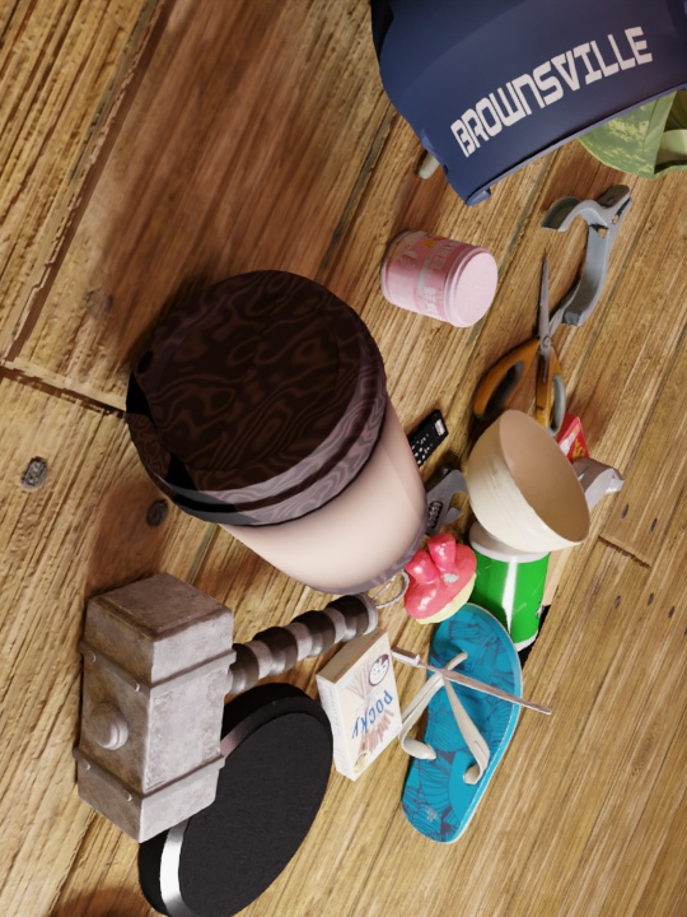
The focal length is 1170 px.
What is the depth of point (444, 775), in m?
1.22
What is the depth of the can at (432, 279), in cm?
97.2
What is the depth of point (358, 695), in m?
1.14
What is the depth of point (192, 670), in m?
0.90
